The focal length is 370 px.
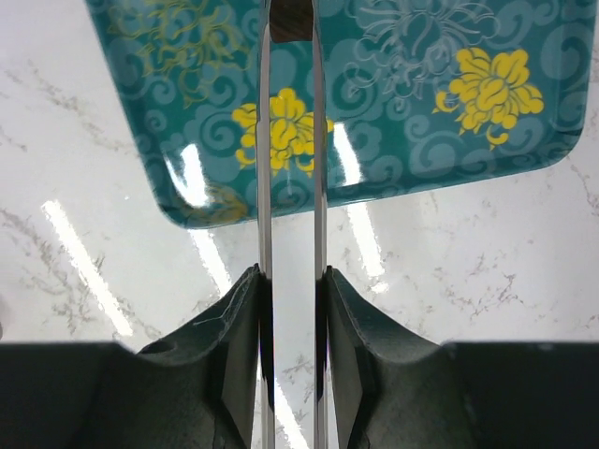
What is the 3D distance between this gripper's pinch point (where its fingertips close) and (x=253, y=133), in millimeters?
116

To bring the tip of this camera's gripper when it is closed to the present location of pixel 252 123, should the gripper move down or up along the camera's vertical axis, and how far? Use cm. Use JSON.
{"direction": "up", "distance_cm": 8.4}

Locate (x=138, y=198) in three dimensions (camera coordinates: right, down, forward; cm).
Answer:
(-11.0, -1.8, 25.2)

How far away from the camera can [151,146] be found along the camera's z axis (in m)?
0.229

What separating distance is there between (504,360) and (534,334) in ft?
1.042

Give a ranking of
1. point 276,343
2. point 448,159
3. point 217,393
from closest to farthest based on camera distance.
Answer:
point 217,393 < point 448,159 < point 276,343

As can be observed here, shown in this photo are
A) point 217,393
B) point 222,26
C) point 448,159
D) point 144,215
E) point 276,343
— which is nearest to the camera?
point 217,393

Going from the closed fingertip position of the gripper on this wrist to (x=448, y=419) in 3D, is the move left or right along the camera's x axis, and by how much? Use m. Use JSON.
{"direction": "right", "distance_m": 0.017}

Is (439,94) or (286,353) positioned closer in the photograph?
(439,94)

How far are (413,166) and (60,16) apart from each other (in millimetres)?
230

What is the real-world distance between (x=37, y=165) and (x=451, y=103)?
0.892 ft

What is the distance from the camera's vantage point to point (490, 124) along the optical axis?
226 mm

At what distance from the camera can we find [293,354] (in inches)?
11.87

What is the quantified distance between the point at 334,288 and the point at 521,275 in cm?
21.8

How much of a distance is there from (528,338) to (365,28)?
0.265 m

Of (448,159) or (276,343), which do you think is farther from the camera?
(276,343)

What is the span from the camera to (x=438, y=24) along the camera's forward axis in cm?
20.5

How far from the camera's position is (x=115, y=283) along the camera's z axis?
27.9 centimetres

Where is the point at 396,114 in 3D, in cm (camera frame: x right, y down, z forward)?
(6.1, -6.8, 22.4)

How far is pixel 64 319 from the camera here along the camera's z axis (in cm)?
29.2

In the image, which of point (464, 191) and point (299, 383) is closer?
point (464, 191)

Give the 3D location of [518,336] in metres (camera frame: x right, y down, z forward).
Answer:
(0.178, 0.089, 0.291)

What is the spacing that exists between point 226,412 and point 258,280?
0.198ft

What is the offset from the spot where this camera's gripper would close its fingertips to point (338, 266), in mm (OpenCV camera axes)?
(32, 9, 121)

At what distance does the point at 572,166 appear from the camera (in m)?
0.239

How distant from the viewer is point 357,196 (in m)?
0.234

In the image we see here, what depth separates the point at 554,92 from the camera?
0.219 metres
